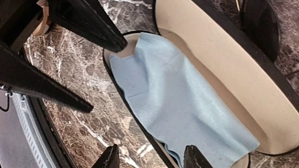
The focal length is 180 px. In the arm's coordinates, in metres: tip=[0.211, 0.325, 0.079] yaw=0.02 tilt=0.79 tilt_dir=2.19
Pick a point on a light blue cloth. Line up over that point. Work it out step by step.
Light blue cloth: pixel (182, 104)
Where the gripper would land: (167, 145)
Error right in the picture ≈ 0.002 m
Error up in the picture ≈ 0.027 m
Picture right, in the arm's axes = (cos(yaw), sin(yaw)) = (cos(0.02), sin(0.02)) = (1.000, 0.020)
Picture up, in the arm's axes = (-sin(yaw), cos(yaw)) = (-0.020, 1.000)
Move = error right × picture right + error up × picture up = 0.002 × (1.000, 0.020) + 0.027 × (-0.020, 1.000) = (0.001, 0.027) m
Target = tip + move = (0.211, 0.325) + (0.001, 0.027) = (0.212, 0.352) m
Distance to move = √(0.001² + 0.027²) = 0.027 m
Lined up already (within 0.02 m)? 0.027 ≥ 0.02, so no
